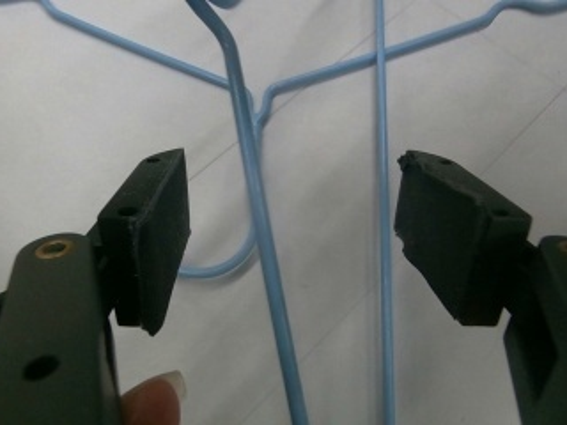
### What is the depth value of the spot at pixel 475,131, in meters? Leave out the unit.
0.191

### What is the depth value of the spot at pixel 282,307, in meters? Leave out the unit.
0.159

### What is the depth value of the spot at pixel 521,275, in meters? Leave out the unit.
0.077

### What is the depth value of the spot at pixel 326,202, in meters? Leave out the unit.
0.176

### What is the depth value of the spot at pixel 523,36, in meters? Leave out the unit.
0.212

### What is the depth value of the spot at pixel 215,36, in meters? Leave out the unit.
0.207

